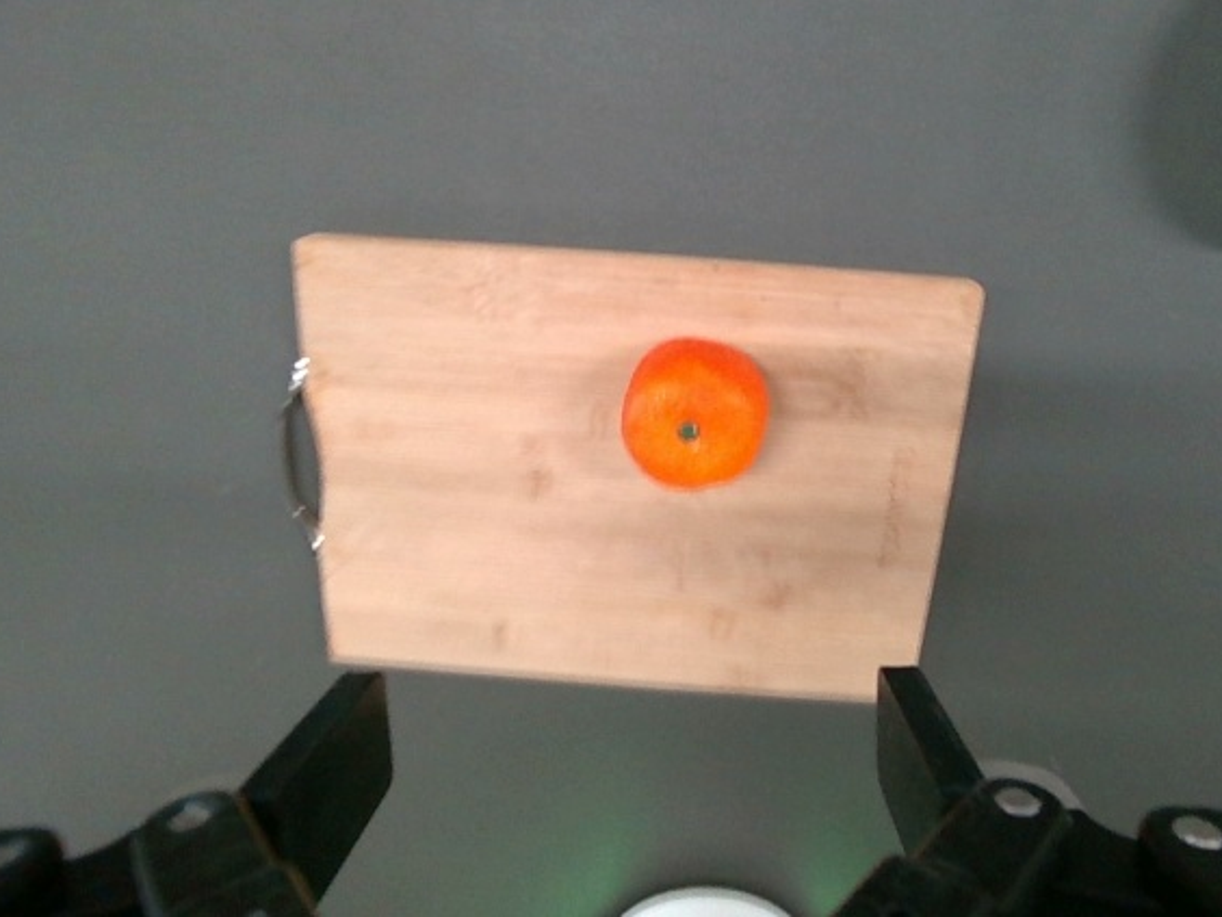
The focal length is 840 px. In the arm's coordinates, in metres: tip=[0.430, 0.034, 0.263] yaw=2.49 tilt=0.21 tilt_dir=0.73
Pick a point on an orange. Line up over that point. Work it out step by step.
Orange: at (694, 417)
Spot straight below the gripper: (683, 410)
Offset right in the picture ≈ 0.005 m
Offset up in the picture ≈ -0.004 m
Picture right, in the arm's axes = (cos(yaw), sin(yaw)) = (cos(2.49), sin(2.49)) = (-0.795, 0.606)
Picture up, in the arm's axes = (-sin(yaw), cos(yaw)) = (-0.606, -0.795)
Move = offset right × picture right + offset up × picture up = 0.005 × (-0.795, 0.606) + (-0.004) × (-0.606, -0.795) = (-0.002, 0.006) m
New position = tip + move = (0.430, 0.034) + (-0.002, 0.006) = (0.428, 0.040) m
Distance to move = √((-0.002)² + 0.006²) = 0.006 m
Lined up already (within 0.02 m)? 0.006 < 0.02, so yes
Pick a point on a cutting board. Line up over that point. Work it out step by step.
Cutting board: at (501, 543)
Spot straight below the gripper: (683, 410)
Offset right in the picture ≈ -0.101 m
Offset up in the picture ≈ -0.091 m
Picture right, in the arm's axes = (cos(yaw), sin(yaw)) = (cos(2.49), sin(2.49)) = (-0.795, 0.606)
Picture up, in the arm's axes = (-sin(yaw), cos(yaw)) = (-0.606, -0.795)
Move = offset right × picture right + offset up × picture up = -0.101 × (-0.795, 0.606) + (-0.091) × (-0.606, -0.795) = (0.135, 0.011) m
New position = tip + move = (0.430, 0.034) + (0.135, 0.011) = (0.565, 0.045) m
Distance to move = √(0.135² + 0.011²) = 0.135 m
Lined up already (within 0.02 m)? 0.135 ≥ 0.02, so no
